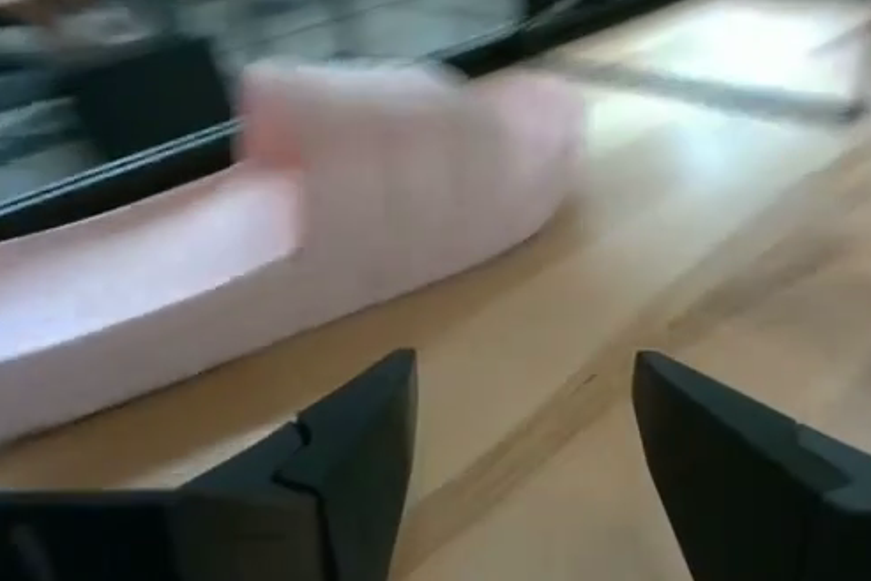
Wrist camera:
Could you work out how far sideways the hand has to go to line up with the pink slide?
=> left by 3.2cm
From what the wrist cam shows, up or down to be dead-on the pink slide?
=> up
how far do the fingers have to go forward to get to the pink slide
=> 7.2cm
